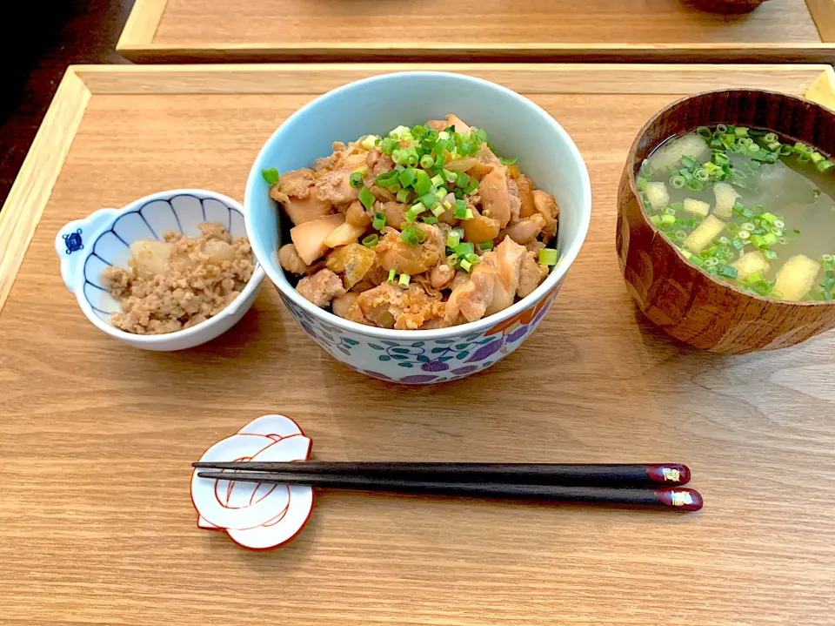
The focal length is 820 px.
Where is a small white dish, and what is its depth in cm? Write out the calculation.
Pixel: (147, 224)
Opposite edges: (62, 262), (260, 265)
Size in the image = sqrt((260 - 62)**2 + (265 - 262)**2) = 198 px
Actual size ~ 9.8 cm
Distance = focal length * actual size / size in the image = 820 * 9.8 / 198 = 40.6 cm
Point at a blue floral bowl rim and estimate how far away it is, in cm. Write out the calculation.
Pixel: (434, 333)
Opposite edges: (246, 223), (591, 210)
Size in the image = sqrt((591 - 246)**2 + (223 - 210)**2) = 345 px
Actual size ~ 13.5 cm
Distance = focal length * actual size / size in the image = 820 * 13.5 / 345 = 32.1 cm
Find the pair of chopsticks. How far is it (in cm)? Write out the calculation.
Pixel: (480, 481)
Opposite edges: (191, 464), (699, 495)
Size in the image = sqrt((699 - 191)**2 + (495 - 464)**2) = 509 px
Actual size ~ 22.0 cm
Distance = focal length * actual size / size in the image = 820 * 22.0 / 509 = 35.4 cm
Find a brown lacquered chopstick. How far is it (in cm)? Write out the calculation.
Pixel: (479, 489)
Opposite edges: (197, 475), (698, 500)
Size in the image = sqrt((698 - 197)**2 + (500 - 475)**2) = 502 px
Actual size ~ 21.5 cm
Distance = focal length * actual size / size in the image = 820 * 21.5 / 502 = 35.1 cm
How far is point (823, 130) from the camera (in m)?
0.376
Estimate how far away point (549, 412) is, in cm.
37.8
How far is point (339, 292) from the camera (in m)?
0.341
